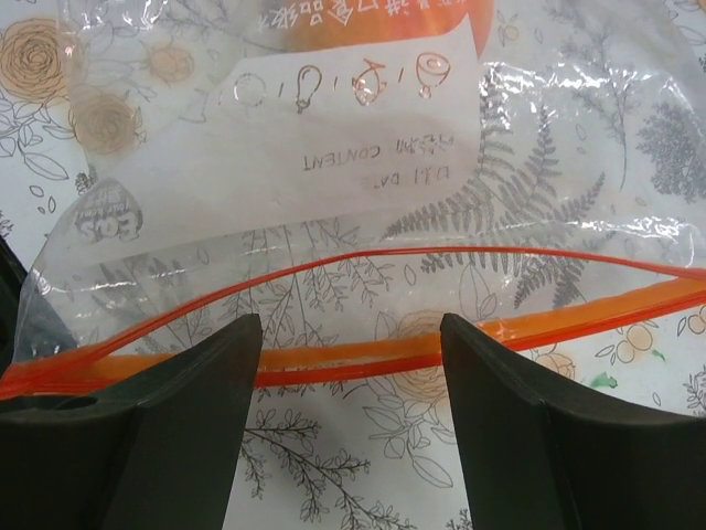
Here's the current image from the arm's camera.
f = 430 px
From where this photo was taken, how far away is the spot at pixel (218,325), in cm?
Answer: I'd estimate 18.2 centimetres.
I need to know which of the spot at pixel (145,445) and the spot at pixel (135,161) is farther from the camera.
Answer: Looks like the spot at pixel (135,161).
How far is the spot at pixel (309,370) to the spot at pixel (568,256), in cm?
Answer: Close to 12.8 centimetres.
distance from camera to the spot at pixel (559,306), in cm?
Answer: Approximately 19.5 centimetres.
Depth to the spot at pixel (568,256), please. (in cm)
Answer: It's roughly 19.8 centimetres from the lens.
What's the 3D distance the spot at pixel (218,325) to the spot at pixel (559,306), in cm?
Answer: Around 15.1 centimetres, point to point.
Find the real distance, not the image one, between the spot at pixel (135,161) and the spot at pixel (145,445). (in cm)
Answer: They're about 15.2 centimetres apart.
Along the viewing direction, how far away is the spot at pixel (248,243), in cm?
Answer: The spot at pixel (248,243) sits about 18.7 centimetres away.
